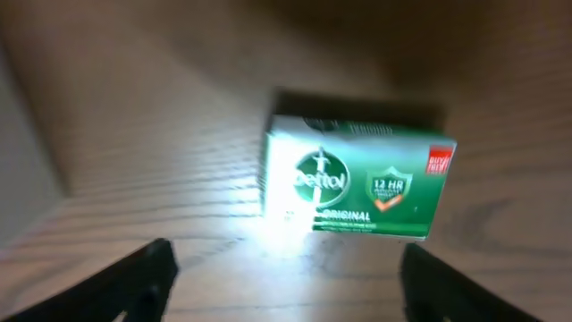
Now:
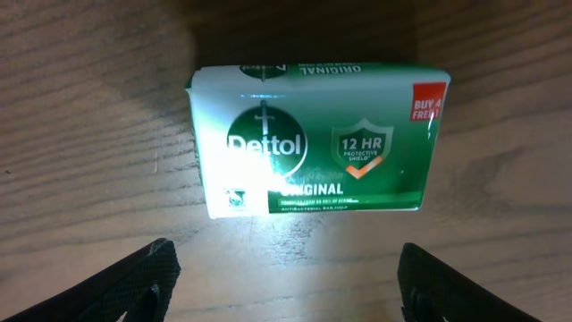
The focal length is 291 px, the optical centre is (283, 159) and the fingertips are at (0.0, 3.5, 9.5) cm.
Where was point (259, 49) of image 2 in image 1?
[317, 106]
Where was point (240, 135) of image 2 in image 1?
[301, 169]
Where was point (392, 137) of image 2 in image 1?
[411, 181]
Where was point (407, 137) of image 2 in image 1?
[422, 182]
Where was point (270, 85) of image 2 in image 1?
[327, 136]
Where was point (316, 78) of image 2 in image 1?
[360, 135]
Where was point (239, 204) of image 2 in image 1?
[289, 220]
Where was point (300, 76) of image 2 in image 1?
[349, 132]
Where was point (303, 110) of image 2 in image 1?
[348, 156]
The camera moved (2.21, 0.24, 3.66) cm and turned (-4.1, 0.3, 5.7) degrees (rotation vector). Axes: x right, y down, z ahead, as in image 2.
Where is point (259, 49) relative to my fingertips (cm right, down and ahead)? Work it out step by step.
Match in image 1: (317, 106)
Lens distortion: small
Corrected for the turn = (317, 106) rotated by (4.1, -0.3, -5.7) degrees = (309, 81)
Shift in x = 309 - 259 = 50 px
Pixels from centre = 309 - 283 = 26 px
Depth = (focal length * move right - pixels from centre * move ahead) / shift = (291 * 2.21 - 26 * 3.66) / 50 = (643.11 - 95.16) / 50 = 547.95 / 50 = 11.0 cm
Right of the camera = (x - centre x) * depth / focal length = (259 - 283) * 11.0 / 291 = -0.9 cm
Down from the camera = (y - centre y) * depth / focal length = (49 - 159) * 11.0 / 291 = -4.2 cm
From the fingertips = (right, down, depth) - fingertips = (-0.9, -4.2, 11.0) - (0.0, 3.5, 9.5) = (-0.9, -7.7, 1.5) cm
Between the fingers? no
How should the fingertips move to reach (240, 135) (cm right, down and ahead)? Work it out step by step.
Match in image 1: (301, 169)
Lens distortion: small
Corrected for the turn = (301, 169) rotated by (4.1, -0.3, -5.7) degrees = (299, 146)
Shift in x = 299 - 240 = 59 px
Pixels from centre = 299 - 283 = 16 px
Depth = (focal length * move right - pixels from centre * move ahead) / shift = (291 * 2.21 - 16 * 3.66) / 59 = (643.11 - 58.56) / 59 = 584.55 / 59 = 9.9 cm
Right of the camera = (x - centre x) * depth / focal length = (240 - 283) * 9.9 / 291 = -1.5 cm
Down from the camera = (y - centre y) * depth / focal length = (135 - 159) * 9.9 / 291 = -0.8 cm
From the fingertips = (right, down, depth) - fingertips = (-1.5, -0.8, 9.9) - (0.0, 3.5, 9.5) = (-1.5, -4.3, 0.4) cm
Between the fingers? no
